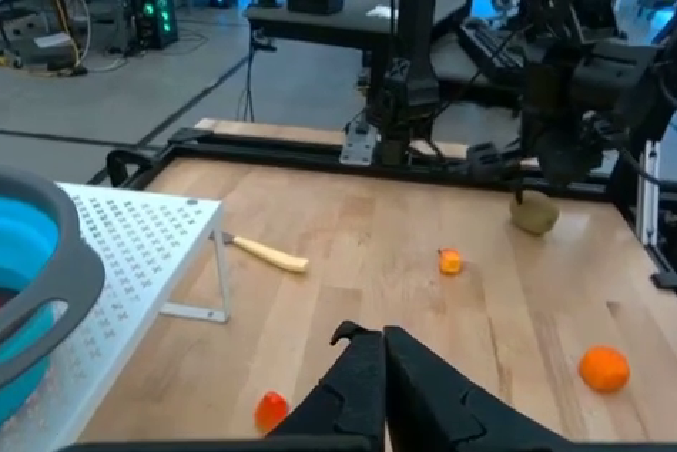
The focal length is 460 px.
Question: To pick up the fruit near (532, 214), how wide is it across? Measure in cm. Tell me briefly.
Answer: 6.5 cm wide.

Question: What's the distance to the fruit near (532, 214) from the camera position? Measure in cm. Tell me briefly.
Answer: 63.2 cm or so.

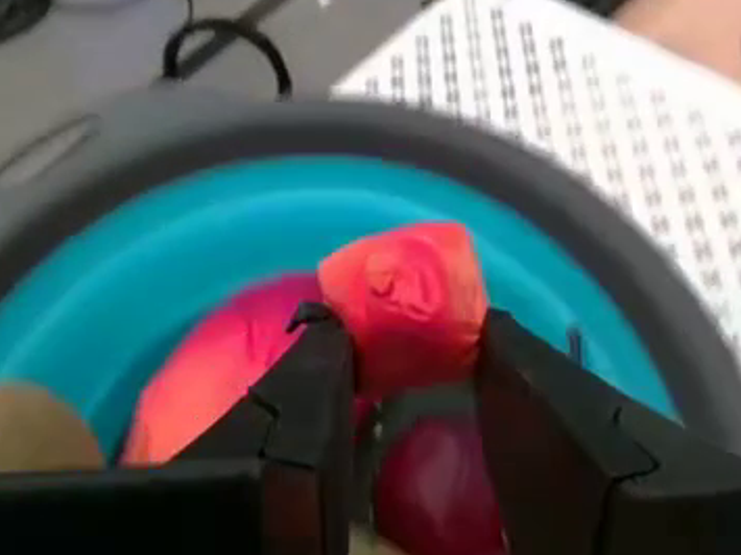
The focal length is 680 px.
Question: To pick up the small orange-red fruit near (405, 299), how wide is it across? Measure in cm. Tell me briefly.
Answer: 2.2 cm wide.

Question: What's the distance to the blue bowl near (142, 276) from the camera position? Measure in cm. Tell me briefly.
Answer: 20.0 cm or so.

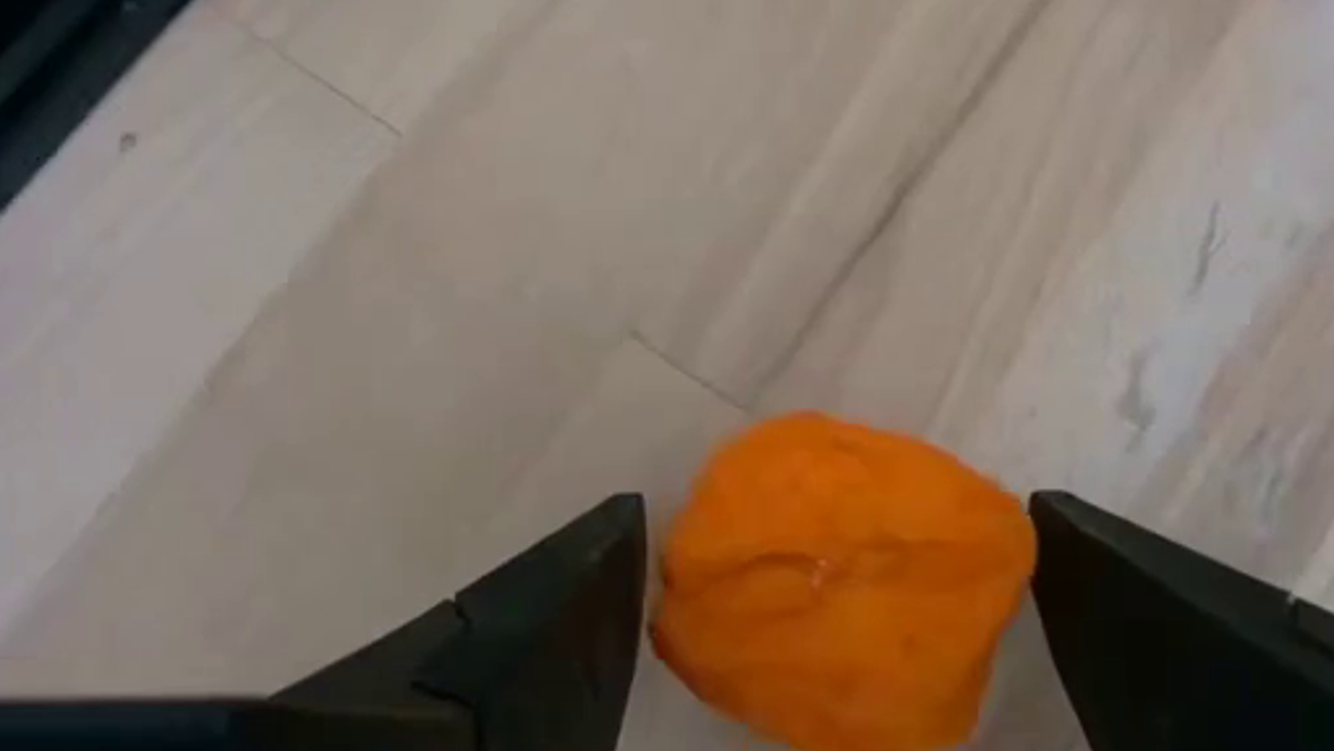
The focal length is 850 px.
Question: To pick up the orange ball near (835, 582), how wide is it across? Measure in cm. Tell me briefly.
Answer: 3.7 cm wide.

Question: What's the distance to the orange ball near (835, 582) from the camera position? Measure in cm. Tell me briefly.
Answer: 8.5 cm or so.

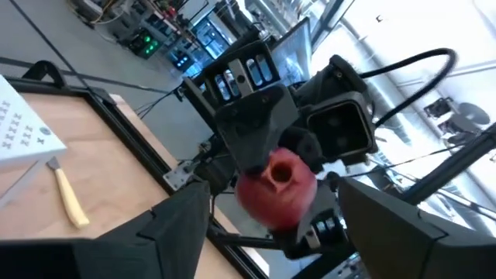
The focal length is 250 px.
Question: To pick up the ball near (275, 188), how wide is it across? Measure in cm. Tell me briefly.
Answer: 4.0 cm wide.

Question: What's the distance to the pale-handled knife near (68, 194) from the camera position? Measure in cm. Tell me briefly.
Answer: 38.2 cm or so.

